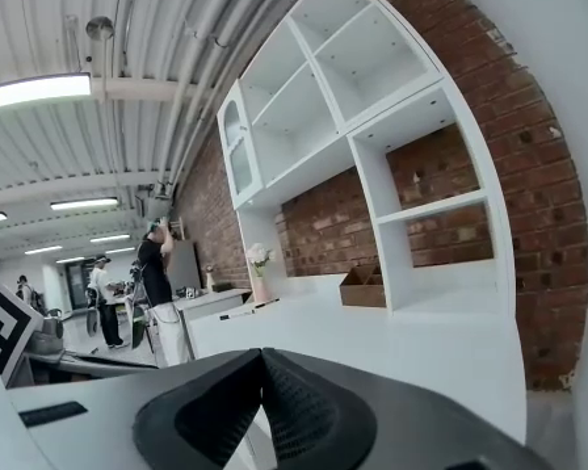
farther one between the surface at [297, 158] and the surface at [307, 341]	The surface at [297, 158]
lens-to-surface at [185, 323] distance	1.44 m
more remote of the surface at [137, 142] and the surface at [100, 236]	The surface at [100, 236]
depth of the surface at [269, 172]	0.87 m
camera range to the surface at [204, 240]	2.47 m
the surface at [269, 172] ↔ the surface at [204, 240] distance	1.97 m
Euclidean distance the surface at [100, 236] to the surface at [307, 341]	4.86 m
